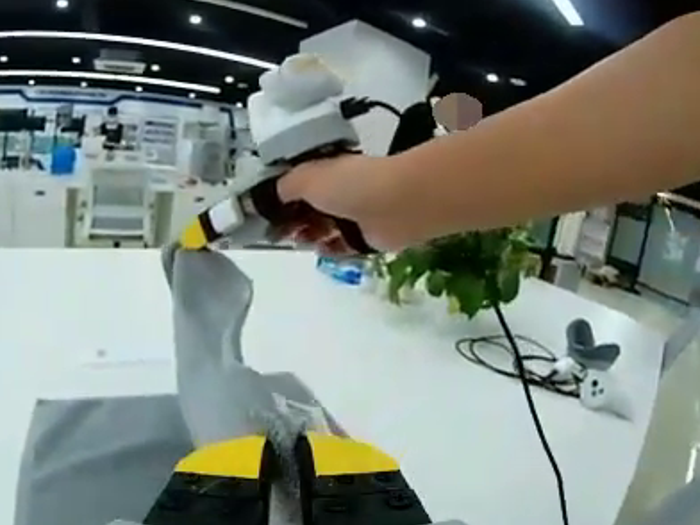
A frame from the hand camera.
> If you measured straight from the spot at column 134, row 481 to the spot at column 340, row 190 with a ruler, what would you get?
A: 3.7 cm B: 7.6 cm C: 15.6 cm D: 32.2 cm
D
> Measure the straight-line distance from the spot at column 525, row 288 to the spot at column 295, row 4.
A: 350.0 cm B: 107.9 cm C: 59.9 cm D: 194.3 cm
A
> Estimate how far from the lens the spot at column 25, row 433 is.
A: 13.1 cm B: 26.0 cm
B
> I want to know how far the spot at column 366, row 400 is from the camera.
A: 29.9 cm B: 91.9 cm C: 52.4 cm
C
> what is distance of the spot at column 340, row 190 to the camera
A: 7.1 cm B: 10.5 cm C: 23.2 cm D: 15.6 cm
C
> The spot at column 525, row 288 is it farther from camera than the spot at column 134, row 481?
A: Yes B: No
A
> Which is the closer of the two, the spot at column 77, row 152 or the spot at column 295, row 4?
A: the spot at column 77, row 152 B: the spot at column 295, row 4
A
